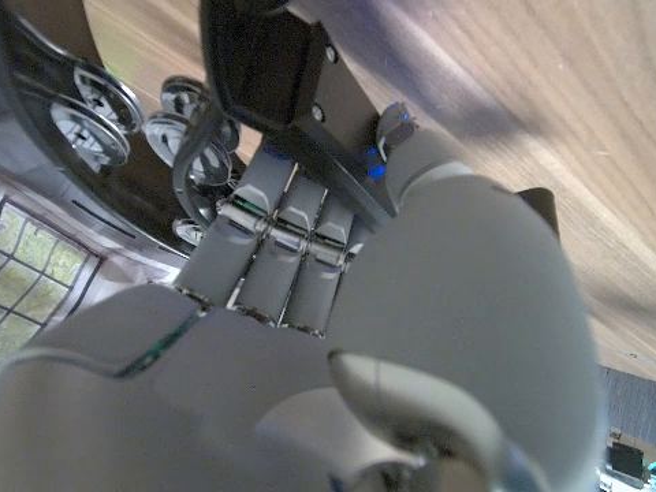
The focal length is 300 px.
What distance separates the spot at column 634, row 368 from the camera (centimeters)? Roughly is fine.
The camera is 61 cm from the spot at column 634, row 368.
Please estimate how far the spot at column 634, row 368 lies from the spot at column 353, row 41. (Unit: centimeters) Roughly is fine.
Roughly 83 cm in a straight line.
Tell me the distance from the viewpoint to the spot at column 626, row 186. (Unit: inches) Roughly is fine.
That's 7 in.
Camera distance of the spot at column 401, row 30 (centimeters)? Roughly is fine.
I'd say 15 cm.
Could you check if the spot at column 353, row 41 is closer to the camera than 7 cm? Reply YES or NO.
NO.
